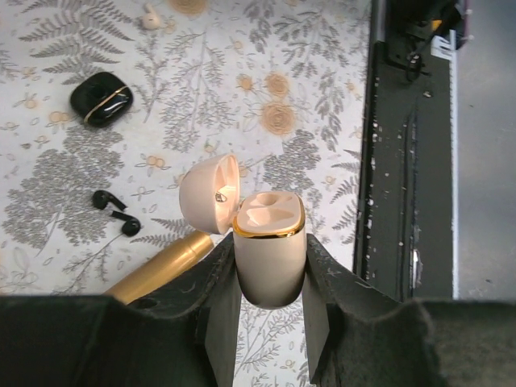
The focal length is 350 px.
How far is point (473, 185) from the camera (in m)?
0.46
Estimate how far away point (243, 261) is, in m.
0.10
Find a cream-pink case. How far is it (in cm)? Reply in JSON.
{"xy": [269, 262], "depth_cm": 10.1}
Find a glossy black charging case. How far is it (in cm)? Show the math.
Location: (101, 98)
Opposite edges: (81, 117), (122, 81)
Apparent size = √((122 - 81)² + (117 - 81)²) = 55 px
Actual size ≈ 5.0 cm
Depth = focal length · actual size / apparent size = 350 · 5.0 / 55 = 31.8 cm
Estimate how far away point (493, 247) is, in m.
0.45
